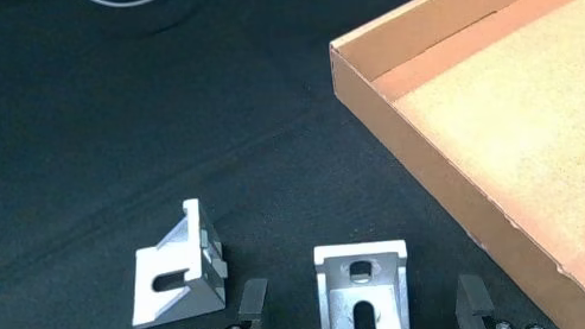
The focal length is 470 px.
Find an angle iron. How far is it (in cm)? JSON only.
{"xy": [362, 324], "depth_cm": 19.2}
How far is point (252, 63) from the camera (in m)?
0.304
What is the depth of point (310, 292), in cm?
20.9
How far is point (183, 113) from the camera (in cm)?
28.1
